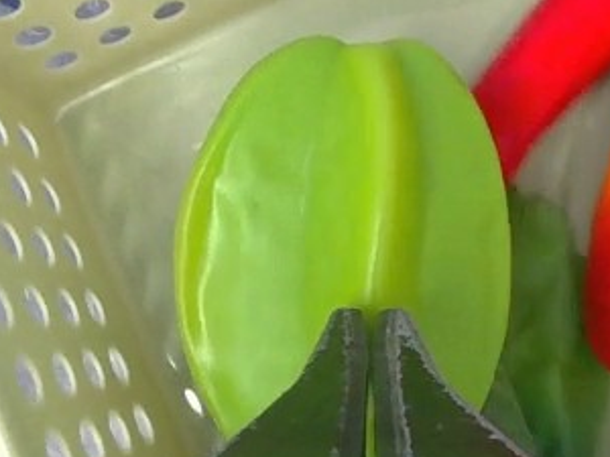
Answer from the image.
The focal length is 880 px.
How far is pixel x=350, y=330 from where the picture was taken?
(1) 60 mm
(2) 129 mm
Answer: 2
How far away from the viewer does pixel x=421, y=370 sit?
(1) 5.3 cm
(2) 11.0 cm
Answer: 2
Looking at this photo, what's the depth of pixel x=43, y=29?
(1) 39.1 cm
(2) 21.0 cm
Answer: 2
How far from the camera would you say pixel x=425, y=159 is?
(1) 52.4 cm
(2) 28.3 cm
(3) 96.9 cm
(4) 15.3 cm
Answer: 4
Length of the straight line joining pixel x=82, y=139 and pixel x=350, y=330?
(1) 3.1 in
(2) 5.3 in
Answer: 2
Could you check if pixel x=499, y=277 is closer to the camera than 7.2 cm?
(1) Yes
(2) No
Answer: 2
